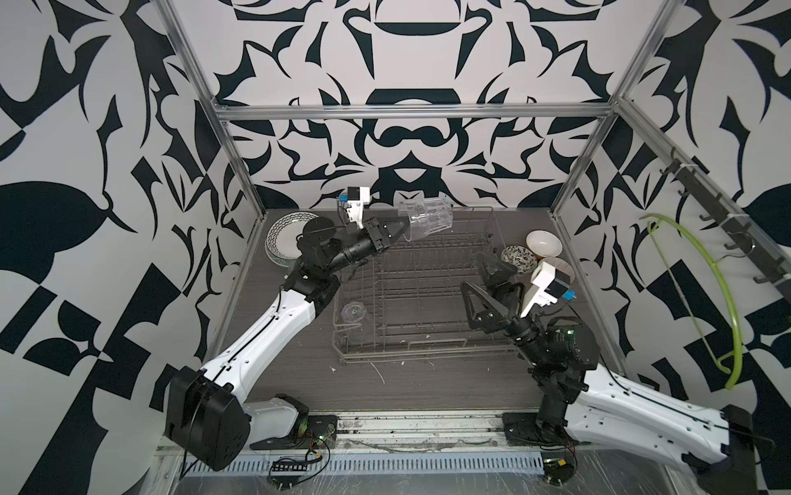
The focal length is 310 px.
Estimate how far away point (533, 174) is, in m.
1.164
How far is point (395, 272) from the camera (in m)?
0.992
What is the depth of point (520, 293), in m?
0.534
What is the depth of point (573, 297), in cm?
46.6
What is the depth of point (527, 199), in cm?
123.5
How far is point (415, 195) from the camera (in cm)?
122.3
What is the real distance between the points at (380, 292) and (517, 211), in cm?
66.8
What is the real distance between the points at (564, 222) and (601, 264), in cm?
28.9
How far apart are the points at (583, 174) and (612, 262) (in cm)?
33.5
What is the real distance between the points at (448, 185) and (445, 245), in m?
0.269
